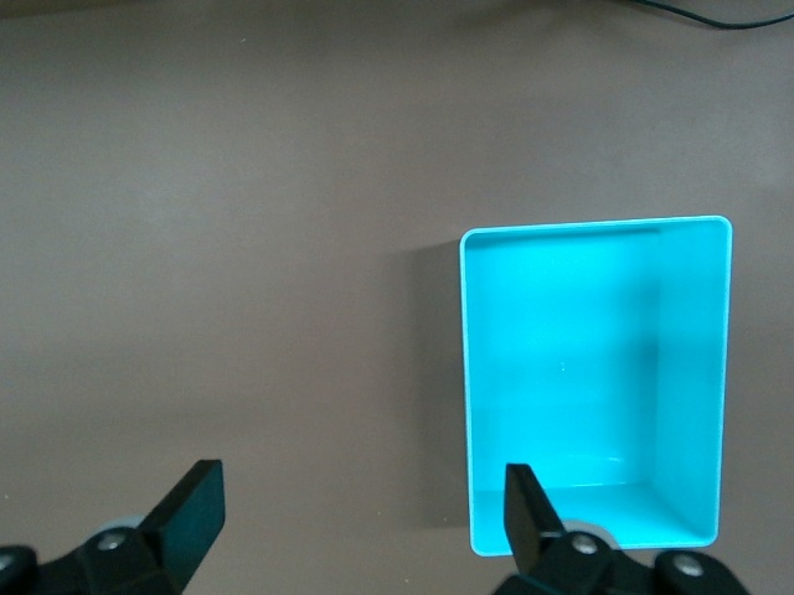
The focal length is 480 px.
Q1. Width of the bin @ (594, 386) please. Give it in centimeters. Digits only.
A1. 25.2

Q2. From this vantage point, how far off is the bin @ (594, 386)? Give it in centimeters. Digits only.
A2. 54.2

